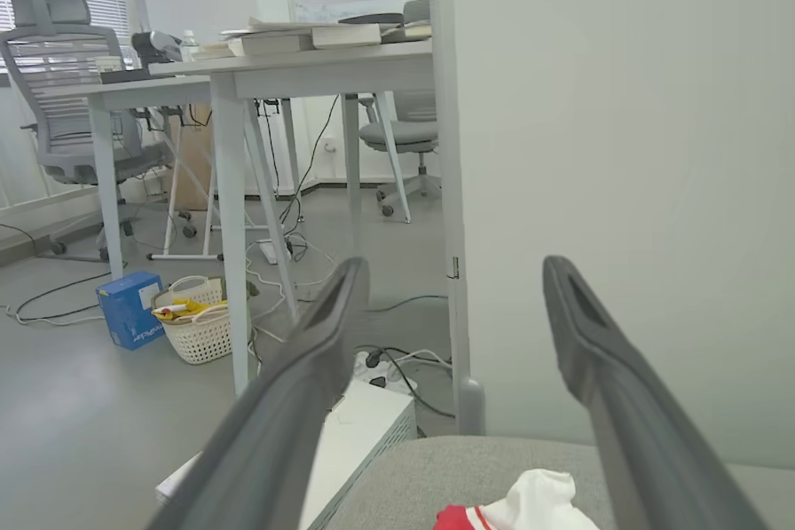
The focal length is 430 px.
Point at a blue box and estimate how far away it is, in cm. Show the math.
Location: (129, 293)
Endpoints: (124, 277), (148, 342)
Apparent size = √((148 - 124)² + (342 - 277)²) = 69 px
Physical size ≈ 21.5 cm
Depth = focal length × physical size / apparent size = 430 × 21.5 / 69 = 134.0 cm
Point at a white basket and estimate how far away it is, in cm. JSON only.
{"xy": [200, 333], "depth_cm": 117.6}
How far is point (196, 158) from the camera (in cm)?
231.8
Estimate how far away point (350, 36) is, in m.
0.634
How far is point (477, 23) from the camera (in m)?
0.504
